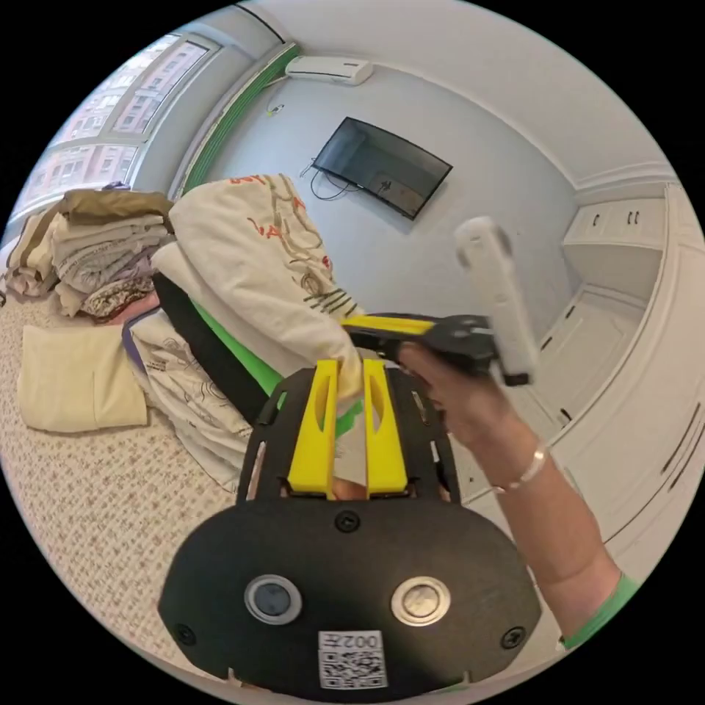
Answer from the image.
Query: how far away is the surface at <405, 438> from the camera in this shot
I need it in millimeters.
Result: Roughly 78 millimetres.
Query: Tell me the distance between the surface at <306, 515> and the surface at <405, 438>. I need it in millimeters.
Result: Close to 47 millimetres.
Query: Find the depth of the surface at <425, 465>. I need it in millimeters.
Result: Somewhere near 67 millimetres.
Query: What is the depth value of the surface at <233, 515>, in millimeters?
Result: About 43 millimetres from the camera.
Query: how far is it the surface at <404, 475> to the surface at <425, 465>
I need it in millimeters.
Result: About 9 millimetres, straight-line.
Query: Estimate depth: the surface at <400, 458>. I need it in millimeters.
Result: Approximately 70 millimetres.
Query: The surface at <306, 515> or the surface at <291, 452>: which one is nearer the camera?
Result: The closer one is the surface at <306, 515>.
